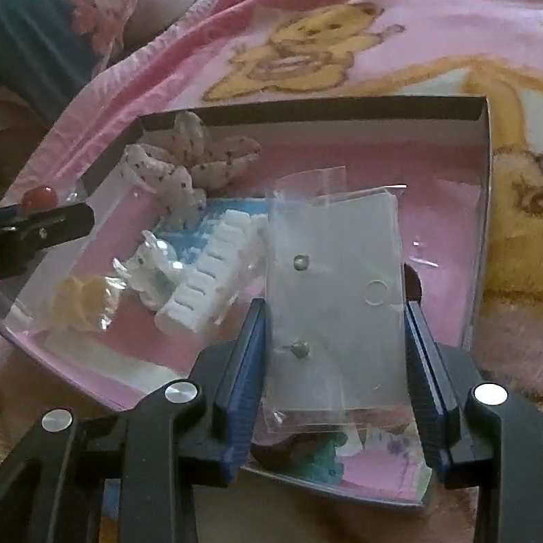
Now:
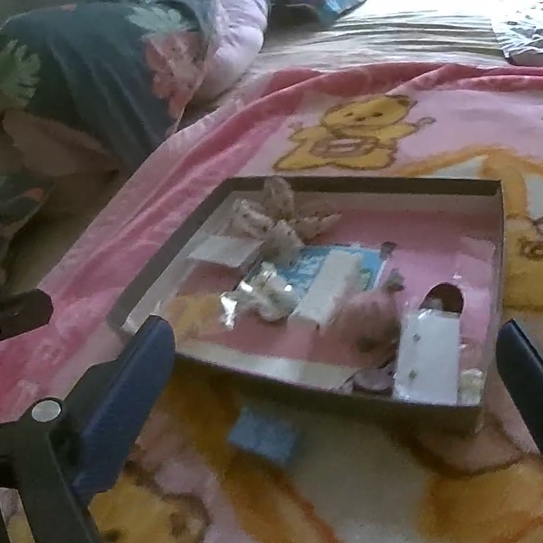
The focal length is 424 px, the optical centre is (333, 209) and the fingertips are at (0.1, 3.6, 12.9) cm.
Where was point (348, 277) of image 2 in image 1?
[243, 252]
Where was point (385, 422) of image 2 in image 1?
[289, 487]
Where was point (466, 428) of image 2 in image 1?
[409, 510]
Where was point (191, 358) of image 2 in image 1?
[42, 363]
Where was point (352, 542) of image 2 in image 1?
out of view
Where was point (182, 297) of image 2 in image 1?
[72, 278]
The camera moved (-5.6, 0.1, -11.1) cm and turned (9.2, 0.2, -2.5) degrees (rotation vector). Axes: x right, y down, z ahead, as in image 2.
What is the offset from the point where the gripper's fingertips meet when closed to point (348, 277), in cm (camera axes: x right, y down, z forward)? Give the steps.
Same point in image 1: (243, 252)
Lens distortion: small
Corrected for the turn = (243, 252) rotated by (-9.2, -0.2, 2.5) degrees = (235, 318)
Disparity in x = 235 - 348 = -113 px
Pixels from centre = 235 - 333 = -98 px
Depth = (focal length · move right - pixels from centre · move ahead) / disparity = (424 · (-5.6) - (-98) · (-11.1)) / (-113) = (-2374.4 - 1087.8) / (-113) = -3462.2 / (-113) = 30.6 cm
Right of the camera = (x - centre x) · depth / focal length = (348 - 333) · 30.6 / 424 = 1.1 cm
Down from the camera = (y - centre y) · depth / focal length = (277 - 209) · 30.6 / 424 = 4.9 cm
From the fingertips = (right, down, depth) - fingertips = (1.1, 4.9, 30.6) - (0.1, 3.6, 12.9) = (1.0, 1.3, 17.7) cm
Between the fingers? no
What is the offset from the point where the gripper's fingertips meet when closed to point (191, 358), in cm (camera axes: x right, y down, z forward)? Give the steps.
Same point in image 1: (42, 363)
Lens distortion: too large to triangulate
Depth ≈ 26.8 cm
Right of the camera ≈ -9.8 cm
Down from the camera ≈ 10.3 cm
From the fingertips = (right, down, depth) - fingertips = (-9.8, 10.3, 26.8) - (0.1, 3.6, 12.9) = (-9.9, 6.7, 13.9) cm
Between the fingers? no
